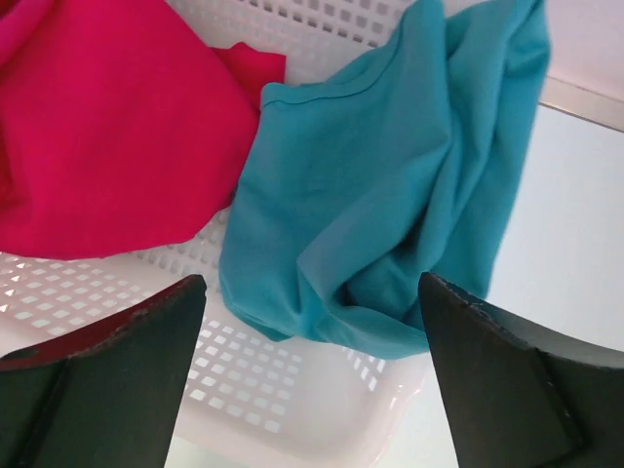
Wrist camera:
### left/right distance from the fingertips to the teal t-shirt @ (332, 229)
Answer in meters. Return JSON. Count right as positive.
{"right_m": 0.010}

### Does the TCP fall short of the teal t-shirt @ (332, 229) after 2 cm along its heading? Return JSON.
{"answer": true}

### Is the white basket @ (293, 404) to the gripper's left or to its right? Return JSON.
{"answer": "left"}

